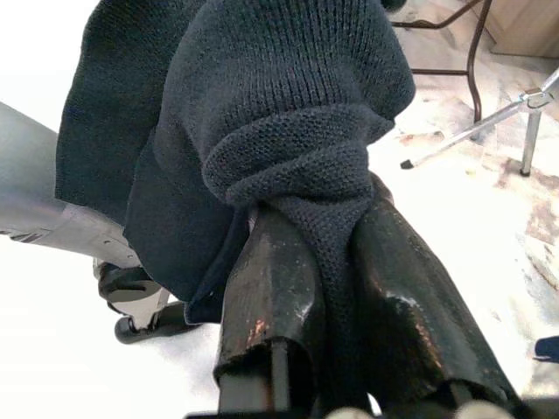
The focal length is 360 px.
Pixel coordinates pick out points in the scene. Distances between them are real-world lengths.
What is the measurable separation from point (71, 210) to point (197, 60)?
244 mm

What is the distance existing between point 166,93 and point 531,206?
1261 millimetres

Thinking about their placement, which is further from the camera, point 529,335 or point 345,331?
point 529,335

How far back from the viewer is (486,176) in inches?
43.44

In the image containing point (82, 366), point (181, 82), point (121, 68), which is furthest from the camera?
point (82, 366)

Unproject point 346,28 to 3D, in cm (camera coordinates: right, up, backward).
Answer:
(1.4, 3.7, -7.2)

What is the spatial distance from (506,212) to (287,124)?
1.194m

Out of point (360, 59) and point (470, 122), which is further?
point (470, 122)

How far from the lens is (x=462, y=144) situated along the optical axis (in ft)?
3.783

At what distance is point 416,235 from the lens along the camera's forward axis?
0.064 metres

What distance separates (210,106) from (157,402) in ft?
2.559

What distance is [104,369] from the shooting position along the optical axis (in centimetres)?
71.9

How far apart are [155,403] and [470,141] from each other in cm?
117.2

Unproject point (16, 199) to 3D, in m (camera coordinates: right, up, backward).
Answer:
(-0.175, 0.006, -0.235)

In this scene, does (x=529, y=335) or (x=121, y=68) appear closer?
(x=121, y=68)

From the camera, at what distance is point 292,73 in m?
0.070

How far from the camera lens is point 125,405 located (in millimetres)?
695

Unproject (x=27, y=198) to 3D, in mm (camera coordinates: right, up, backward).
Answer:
(-172, 8, -241)

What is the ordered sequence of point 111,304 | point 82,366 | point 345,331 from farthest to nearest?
point 82,366, point 111,304, point 345,331

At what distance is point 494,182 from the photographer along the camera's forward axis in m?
1.097

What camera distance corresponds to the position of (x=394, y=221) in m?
0.065

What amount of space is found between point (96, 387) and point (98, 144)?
0.732 metres

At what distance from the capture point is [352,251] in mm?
65
